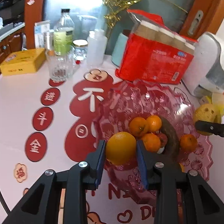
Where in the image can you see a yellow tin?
(22, 62)

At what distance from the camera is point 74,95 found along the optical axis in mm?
284

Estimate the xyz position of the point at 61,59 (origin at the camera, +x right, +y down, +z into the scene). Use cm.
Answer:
(-13.8, -14.1, 26.3)

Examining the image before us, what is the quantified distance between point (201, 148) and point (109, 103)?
0.789 feet

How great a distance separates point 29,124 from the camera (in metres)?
0.21

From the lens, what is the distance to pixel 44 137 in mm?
204

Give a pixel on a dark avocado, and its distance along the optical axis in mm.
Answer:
(172,135), 230 mm

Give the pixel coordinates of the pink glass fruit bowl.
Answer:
(157, 98)

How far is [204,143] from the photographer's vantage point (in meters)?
0.20

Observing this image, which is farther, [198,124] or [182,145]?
[182,145]

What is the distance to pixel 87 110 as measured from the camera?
0.873 feet

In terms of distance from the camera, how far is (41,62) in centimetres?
32.7

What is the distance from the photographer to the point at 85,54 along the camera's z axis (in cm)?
36.6

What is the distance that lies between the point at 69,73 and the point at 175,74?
373 mm

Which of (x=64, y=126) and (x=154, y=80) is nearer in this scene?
(x=64, y=126)

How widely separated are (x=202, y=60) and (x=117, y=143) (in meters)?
0.47

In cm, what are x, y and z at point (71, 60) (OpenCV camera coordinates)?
(-11.8, -14.8, 29.3)

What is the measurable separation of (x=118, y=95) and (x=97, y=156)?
0.16 meters

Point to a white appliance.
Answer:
[217,62]

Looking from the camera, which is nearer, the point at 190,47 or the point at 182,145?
the point at 182,145

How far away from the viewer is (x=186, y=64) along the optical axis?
338mm
